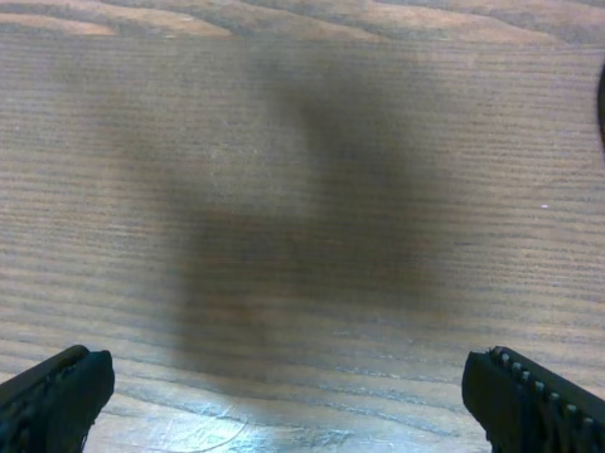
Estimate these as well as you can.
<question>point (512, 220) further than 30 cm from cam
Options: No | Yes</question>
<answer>No</answer>
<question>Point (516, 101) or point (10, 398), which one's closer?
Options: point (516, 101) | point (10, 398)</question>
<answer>point (10, 398)</answer>
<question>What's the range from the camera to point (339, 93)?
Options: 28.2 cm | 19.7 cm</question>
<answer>19.7 cm</answer>
